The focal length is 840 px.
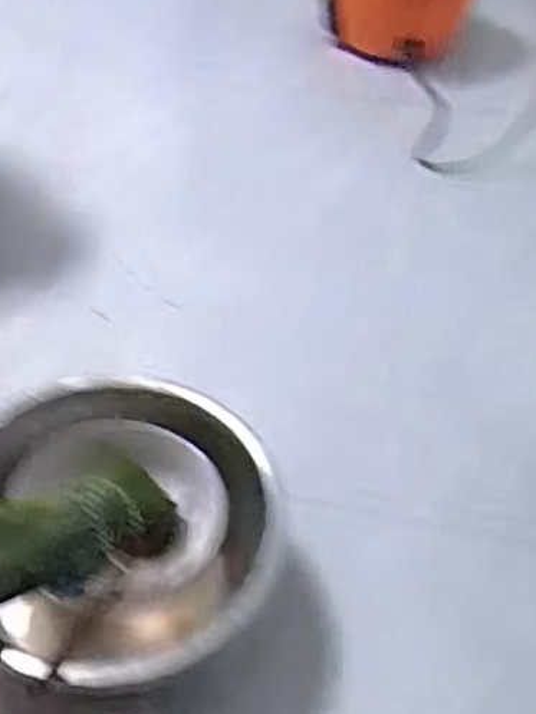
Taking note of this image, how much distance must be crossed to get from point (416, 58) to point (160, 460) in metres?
1.123

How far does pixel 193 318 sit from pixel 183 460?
0.293 meters

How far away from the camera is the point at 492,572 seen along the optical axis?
82.5 cm

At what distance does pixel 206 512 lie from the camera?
2.353 feet

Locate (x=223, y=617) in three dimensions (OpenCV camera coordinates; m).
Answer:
(-0.031, 0.174, 0.564)

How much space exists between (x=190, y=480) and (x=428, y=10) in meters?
1.107

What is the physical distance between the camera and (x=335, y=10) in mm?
1506

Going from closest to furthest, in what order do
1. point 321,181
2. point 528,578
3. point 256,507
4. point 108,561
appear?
point 108,561 → point 256,507 → point 528,578 → point 321,181

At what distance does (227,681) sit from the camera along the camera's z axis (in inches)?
24.51

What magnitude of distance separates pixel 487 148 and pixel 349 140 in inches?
16.56

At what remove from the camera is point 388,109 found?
60.99 inches

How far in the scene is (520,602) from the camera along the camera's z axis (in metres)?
0.810

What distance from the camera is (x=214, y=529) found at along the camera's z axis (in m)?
0.718

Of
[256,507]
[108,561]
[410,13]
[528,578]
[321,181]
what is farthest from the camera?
[321,181]

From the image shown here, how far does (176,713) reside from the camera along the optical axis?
1.987ft

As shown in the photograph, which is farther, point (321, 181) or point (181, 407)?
point (321, 181)

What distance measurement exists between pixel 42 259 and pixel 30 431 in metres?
0.355

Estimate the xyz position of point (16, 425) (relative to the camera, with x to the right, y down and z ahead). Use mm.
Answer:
(-216, 59, 703)

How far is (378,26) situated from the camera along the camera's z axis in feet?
5.001

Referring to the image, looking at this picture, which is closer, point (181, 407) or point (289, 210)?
point (181, 407)

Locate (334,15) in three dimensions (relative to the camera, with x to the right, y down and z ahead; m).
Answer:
(0.112, -0.600, 1.509)

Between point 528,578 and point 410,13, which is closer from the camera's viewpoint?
point 528,578

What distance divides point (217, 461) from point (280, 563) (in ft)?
0.334
